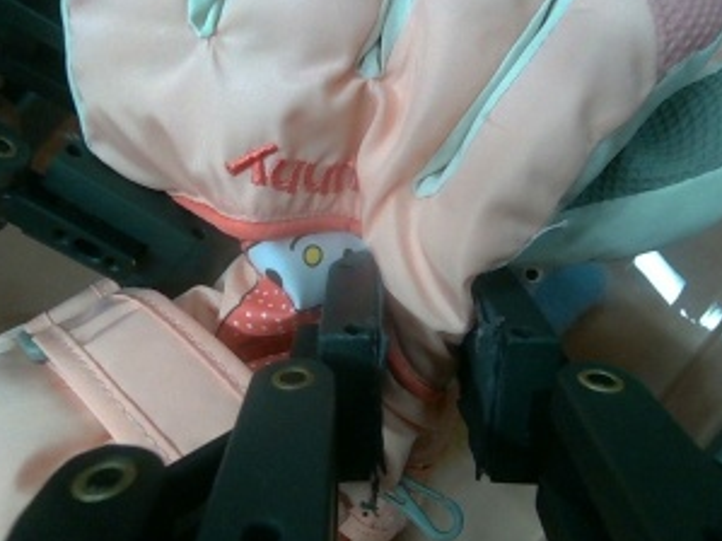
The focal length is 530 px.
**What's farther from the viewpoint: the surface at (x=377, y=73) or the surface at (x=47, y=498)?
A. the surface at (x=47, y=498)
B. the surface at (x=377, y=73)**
B

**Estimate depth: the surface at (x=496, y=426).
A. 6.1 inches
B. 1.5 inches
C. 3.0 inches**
C

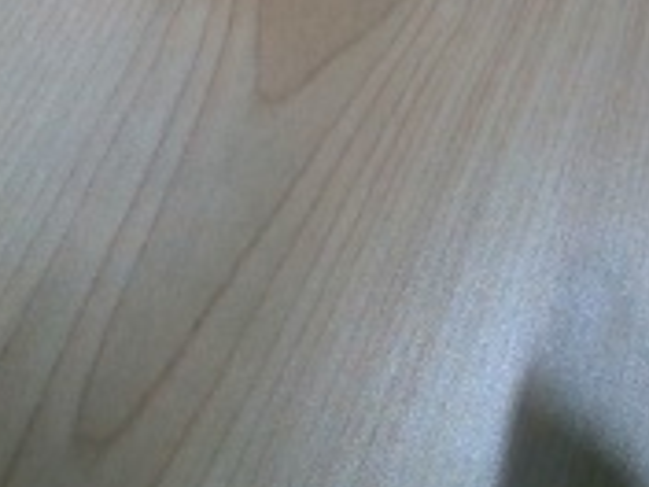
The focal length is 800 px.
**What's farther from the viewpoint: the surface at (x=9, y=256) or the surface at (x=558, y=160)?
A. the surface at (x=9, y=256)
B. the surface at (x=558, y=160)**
B

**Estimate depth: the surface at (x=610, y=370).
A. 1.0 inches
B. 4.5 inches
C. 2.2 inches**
B

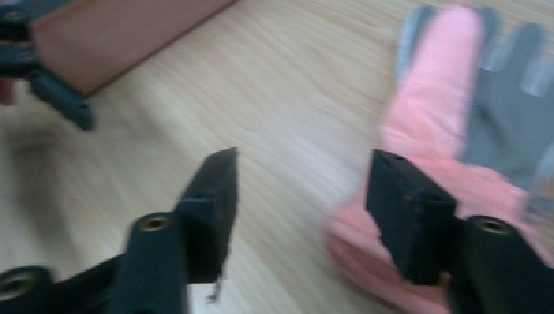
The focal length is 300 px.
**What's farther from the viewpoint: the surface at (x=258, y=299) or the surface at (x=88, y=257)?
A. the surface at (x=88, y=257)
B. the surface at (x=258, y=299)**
A

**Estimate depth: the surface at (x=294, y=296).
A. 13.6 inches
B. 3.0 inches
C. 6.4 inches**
C

